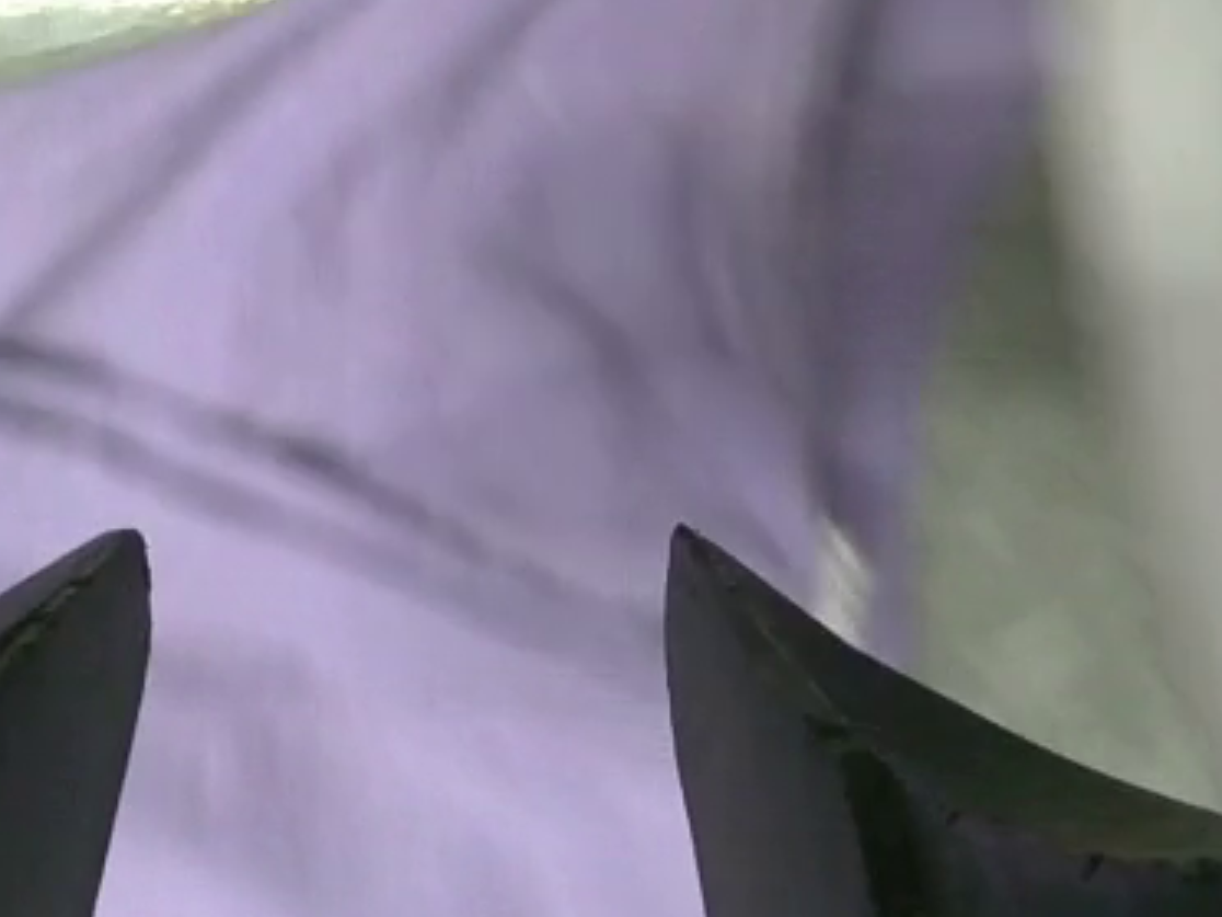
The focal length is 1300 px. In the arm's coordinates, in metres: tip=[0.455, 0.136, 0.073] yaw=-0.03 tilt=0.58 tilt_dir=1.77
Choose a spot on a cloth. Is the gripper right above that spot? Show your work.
Cloth: at (533, 248)
Where the gripper would land: (473, 406)
Error right in the image ≈ 0.009 m
Error up in the image ≈ 0.025 m
Image right, in the arm's axes = (cos(yaw), sin(yaw)) = (cos(-0.03), sin(-0.03)) = (1.000, -0.030)
Image up, in the arm's axes = (-sin(yaw), cos(yaw)) = (0.030, 1.000)
Move = error right × image right + error up × image up = 0.009 × (1.000, -0.030) + 0.025 × (0.030, 1.000) = (0.010, 0.025) m
Target = tip + move = (0.455, 0.136) + (0.010, 0.025) = (0.465, 0.161) m
Distance to move = √(0.010² + 0.025²) = 0.027 m
Lined up (within 0.02 m)? 0.027 ≥ 0.02, so no
